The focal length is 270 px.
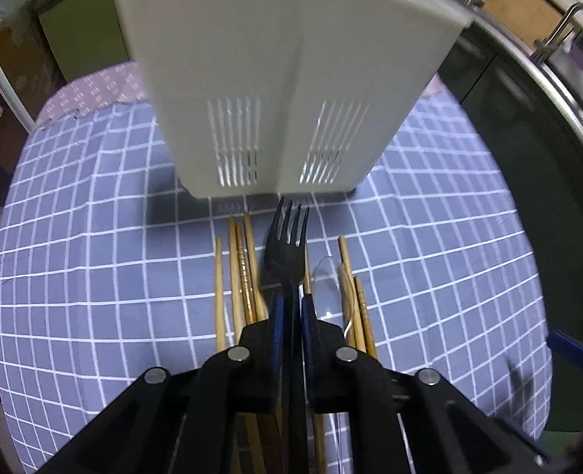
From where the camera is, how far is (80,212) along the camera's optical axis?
6.85 inches

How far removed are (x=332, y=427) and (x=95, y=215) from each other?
0.791ft

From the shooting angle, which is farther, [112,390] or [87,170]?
[87,170]

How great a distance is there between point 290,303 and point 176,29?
12.3 centimetres

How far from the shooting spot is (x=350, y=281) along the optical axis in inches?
7.22

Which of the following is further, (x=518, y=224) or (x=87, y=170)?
(x=518, y=224)

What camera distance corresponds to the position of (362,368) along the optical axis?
0.073 m

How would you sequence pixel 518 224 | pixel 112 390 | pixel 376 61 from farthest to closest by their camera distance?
pixel 518 224 → pixel 112 390 → pixel 376 61

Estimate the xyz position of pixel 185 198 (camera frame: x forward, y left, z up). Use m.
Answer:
(0.191, 0.081, 0.029)

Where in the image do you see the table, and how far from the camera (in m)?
(77,256), 0.161 m

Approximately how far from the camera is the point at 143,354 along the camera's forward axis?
0.480 feet

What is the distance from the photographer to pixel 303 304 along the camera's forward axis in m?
0.113

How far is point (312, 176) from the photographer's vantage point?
0.180 meters

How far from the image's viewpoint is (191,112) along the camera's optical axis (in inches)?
4.33

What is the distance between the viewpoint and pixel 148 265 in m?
0.169

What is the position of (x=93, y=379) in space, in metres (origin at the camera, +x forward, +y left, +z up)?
(0.131, 0.143, -0.102)

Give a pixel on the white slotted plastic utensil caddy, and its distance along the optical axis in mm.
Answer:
(289, 84), 102 mm

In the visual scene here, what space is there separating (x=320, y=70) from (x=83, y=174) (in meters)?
0.225
